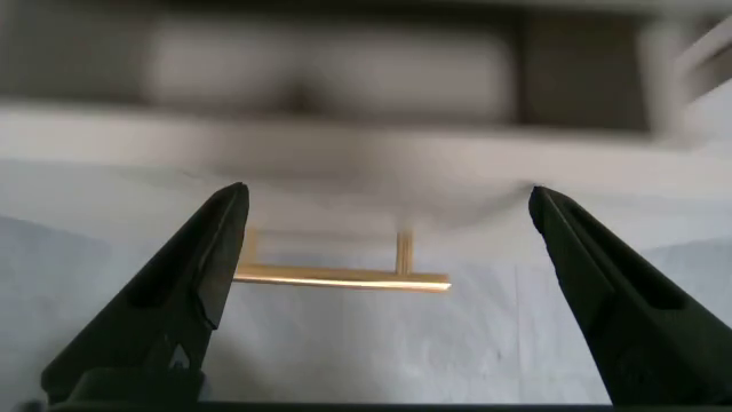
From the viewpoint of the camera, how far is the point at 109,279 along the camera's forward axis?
61.5 centimetres

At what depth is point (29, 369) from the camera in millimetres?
585

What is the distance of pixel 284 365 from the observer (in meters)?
0.59

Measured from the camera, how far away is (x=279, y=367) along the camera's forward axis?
1.920 ft

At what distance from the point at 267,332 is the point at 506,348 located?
38.6 cm

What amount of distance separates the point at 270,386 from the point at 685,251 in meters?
0.73

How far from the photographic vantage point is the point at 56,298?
0.61 metres

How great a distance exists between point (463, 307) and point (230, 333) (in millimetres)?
380

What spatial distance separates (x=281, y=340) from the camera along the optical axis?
0.59 m

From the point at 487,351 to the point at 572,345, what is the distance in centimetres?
13.9

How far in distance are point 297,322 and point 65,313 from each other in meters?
0.38

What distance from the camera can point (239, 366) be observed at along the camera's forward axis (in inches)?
23.17

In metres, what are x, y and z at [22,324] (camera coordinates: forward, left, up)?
(0.603, 0.557, -0.193)

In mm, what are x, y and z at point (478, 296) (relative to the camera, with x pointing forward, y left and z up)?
(614, -189, -151)

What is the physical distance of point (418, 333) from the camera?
1.976ft

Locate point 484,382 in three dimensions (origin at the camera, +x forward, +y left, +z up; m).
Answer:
(0.590, -0.192, -0.282)

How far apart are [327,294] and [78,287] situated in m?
0.42

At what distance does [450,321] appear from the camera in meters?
0.61
